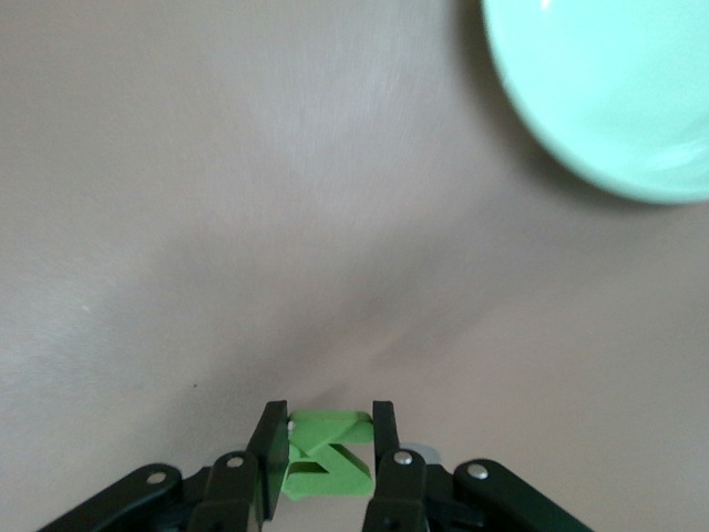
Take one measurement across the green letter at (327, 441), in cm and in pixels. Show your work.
Physical span ≈ 3.1 cm
Opposite edges: (327, 411), (327, 495)
Span in pixels = 495 - 411 = 84 px
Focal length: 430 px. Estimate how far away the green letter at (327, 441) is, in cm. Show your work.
Depth = focal length × physical span / span in pixels = 430 × 3.1 / 84 = 15.9 cm
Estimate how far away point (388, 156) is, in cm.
20.5
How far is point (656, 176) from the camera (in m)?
0.201
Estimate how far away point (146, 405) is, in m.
0.214
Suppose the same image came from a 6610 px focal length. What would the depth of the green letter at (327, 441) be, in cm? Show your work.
Depth = focal length × physical span / span in pixels = 6610 × 3.1 / 84 = 243.9 cm
